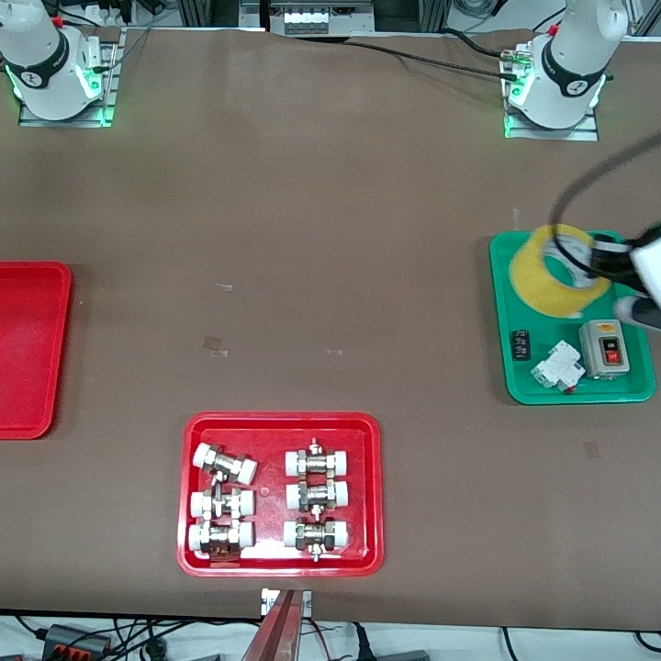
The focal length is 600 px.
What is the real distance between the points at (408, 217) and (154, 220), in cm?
50.7
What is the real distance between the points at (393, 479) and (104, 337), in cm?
58.5
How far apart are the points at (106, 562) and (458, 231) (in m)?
0.880
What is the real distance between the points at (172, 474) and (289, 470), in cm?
20.7
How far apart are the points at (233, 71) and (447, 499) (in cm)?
97.8
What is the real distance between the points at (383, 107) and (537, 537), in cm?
88.7
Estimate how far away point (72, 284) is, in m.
1.142
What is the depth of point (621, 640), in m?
0.953
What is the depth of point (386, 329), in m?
1.118
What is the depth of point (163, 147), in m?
1.249
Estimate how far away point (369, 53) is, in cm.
130.7
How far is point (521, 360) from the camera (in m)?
1.078
